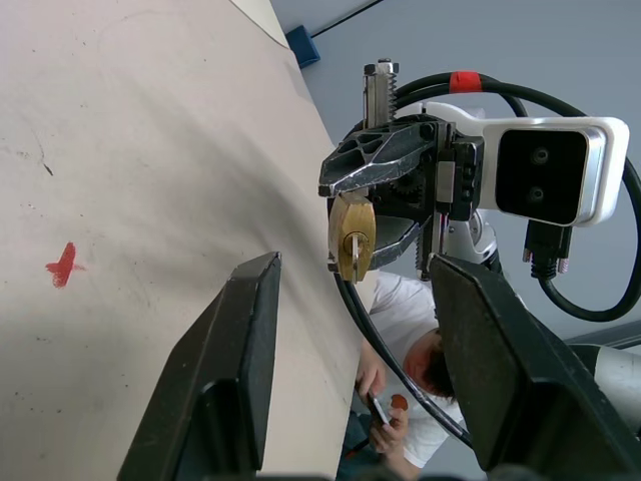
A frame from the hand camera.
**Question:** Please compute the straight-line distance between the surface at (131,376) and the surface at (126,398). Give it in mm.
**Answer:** ~8 millimeters

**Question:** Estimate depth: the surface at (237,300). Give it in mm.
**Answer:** Depth: 76 millimeters.

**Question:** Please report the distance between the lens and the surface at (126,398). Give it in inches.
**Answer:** The camera is 4.9 inches from the surface at (126,398).

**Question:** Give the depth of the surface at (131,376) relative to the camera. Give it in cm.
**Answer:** About 13.0 centimeters from the camera.

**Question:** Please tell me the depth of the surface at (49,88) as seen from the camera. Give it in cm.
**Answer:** 14.9 centimeters from the camera.

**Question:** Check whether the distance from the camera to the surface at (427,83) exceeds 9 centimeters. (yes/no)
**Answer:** yes

